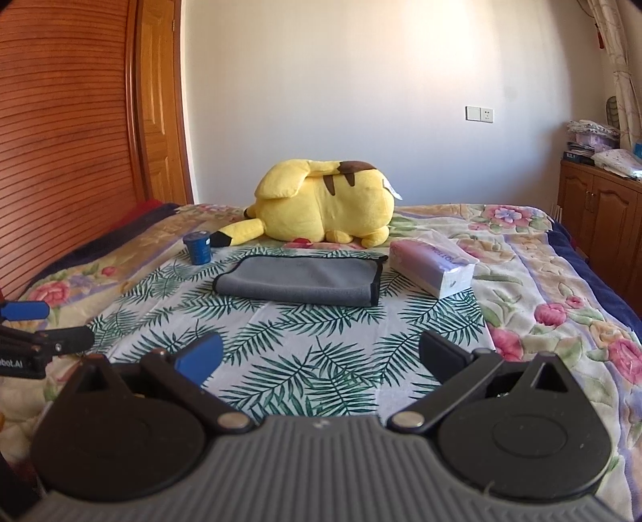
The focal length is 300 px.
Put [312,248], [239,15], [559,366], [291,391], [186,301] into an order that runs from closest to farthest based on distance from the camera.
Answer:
[559,366] < [291,391] < [186,301] < [312,248] < [239,15]

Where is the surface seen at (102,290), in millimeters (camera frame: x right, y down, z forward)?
(-501, 60, 538)

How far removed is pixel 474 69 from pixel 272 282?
162.2 centimetres

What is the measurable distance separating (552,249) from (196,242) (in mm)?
933

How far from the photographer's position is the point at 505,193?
1.480 m

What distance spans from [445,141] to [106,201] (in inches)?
64.54

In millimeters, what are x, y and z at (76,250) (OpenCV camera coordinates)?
(-714, -39, 638)

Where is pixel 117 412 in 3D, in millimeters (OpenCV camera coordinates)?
(-48, 34, 50)

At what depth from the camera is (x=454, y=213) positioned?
91.2 cm

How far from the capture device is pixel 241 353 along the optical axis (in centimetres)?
36.8

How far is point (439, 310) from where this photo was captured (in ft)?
1.440

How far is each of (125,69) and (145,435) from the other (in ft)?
3.926

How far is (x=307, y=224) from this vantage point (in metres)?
0.753

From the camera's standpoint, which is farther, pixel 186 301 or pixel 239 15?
pixel 239 15

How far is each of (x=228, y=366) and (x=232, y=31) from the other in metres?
2.017

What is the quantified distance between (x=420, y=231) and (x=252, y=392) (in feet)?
2.157

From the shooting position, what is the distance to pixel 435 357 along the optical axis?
108mm

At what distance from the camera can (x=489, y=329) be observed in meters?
0.405

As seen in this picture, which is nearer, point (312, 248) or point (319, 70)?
point (312, 248)

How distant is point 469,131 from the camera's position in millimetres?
1403

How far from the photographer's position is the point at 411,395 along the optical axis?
293 mm

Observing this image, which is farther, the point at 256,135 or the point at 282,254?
the point at 256,135

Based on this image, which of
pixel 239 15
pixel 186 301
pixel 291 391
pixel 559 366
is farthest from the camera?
pixel 239 15
